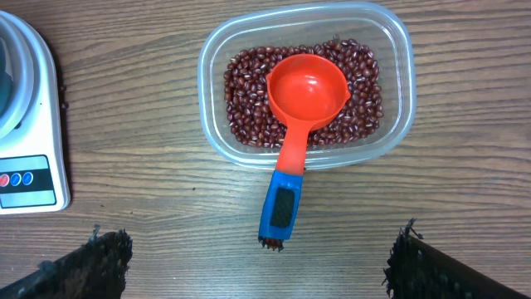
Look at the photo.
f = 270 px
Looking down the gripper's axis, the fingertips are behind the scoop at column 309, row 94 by 6.2 inches.
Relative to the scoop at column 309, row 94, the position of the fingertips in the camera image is lower.
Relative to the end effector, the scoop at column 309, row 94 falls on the right.
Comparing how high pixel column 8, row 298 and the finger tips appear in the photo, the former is lower.
